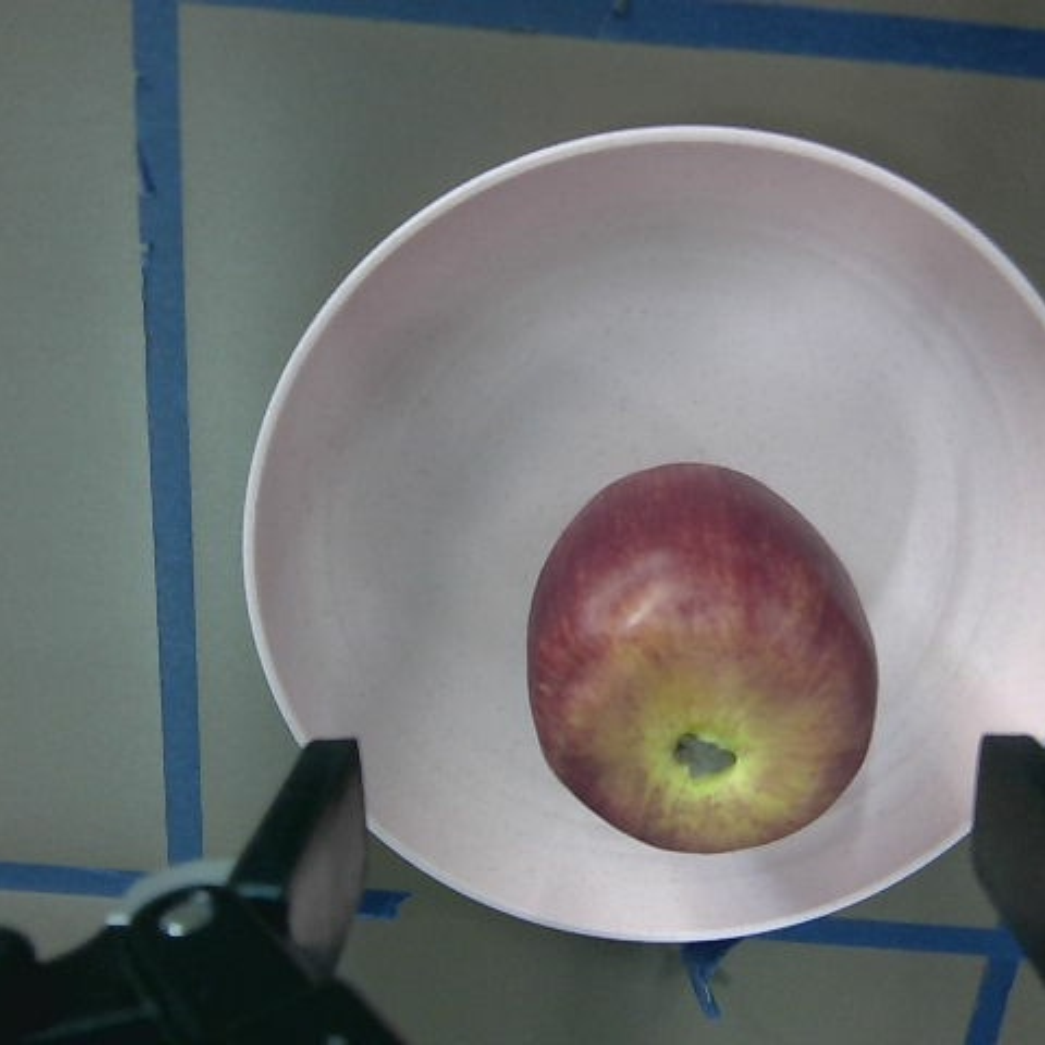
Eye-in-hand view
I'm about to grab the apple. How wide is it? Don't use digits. Sixty-five millimetres
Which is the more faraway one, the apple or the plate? The plate
